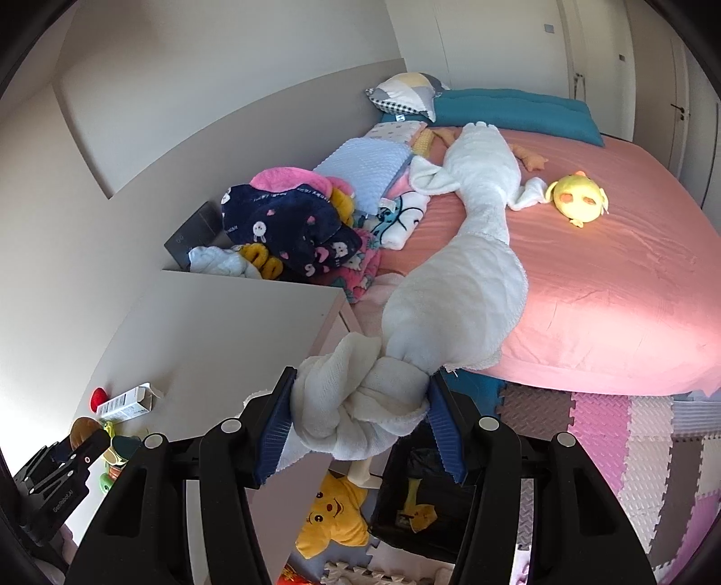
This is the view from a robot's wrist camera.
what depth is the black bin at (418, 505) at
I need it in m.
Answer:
0.666 m
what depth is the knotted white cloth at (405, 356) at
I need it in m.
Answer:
0.112 m
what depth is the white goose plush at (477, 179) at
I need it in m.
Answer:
0.706 m
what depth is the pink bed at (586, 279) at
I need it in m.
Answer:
0.536 m
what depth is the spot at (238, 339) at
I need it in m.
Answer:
0.312 m
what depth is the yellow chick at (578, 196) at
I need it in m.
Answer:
0.601 m
